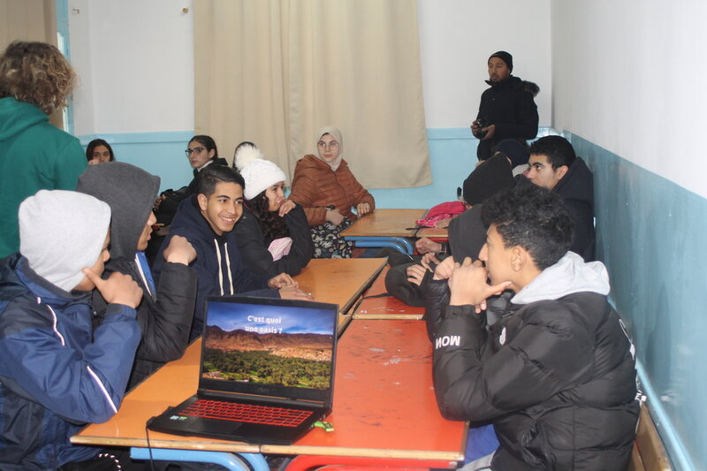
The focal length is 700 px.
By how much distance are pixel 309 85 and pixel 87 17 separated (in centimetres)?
223

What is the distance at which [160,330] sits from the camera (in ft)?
6.56

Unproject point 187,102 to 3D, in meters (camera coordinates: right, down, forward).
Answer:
(-1.58, -1.27, 6.71)

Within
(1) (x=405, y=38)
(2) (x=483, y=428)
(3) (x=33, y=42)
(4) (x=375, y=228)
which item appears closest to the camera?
(2) (x=483, y=428)

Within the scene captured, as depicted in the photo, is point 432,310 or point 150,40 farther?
point 150,40

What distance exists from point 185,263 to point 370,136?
14.3ft

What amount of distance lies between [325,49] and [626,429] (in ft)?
17.1

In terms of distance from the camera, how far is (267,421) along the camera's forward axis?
1588mm

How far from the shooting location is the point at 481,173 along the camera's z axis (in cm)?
351

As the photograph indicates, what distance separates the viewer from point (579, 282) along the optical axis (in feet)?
5.47

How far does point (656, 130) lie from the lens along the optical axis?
181cm

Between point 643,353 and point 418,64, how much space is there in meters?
4.46

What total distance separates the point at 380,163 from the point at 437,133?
1.87 feet

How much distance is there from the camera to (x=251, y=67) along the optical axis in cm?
645

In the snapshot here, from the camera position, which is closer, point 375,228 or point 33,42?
point 33,42

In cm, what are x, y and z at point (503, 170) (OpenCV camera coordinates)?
(74, -32, 348)

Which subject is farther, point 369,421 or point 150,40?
point 150,40

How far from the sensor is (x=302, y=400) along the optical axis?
5.43ft

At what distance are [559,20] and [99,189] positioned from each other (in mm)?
3850

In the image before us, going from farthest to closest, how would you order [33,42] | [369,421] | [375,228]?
[375,228] > [33,42] > [369,421]

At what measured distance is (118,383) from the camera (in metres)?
1.65

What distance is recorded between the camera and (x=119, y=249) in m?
2.11

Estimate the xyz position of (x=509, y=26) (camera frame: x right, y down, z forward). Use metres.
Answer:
(1.32, -1.76, 5.94)
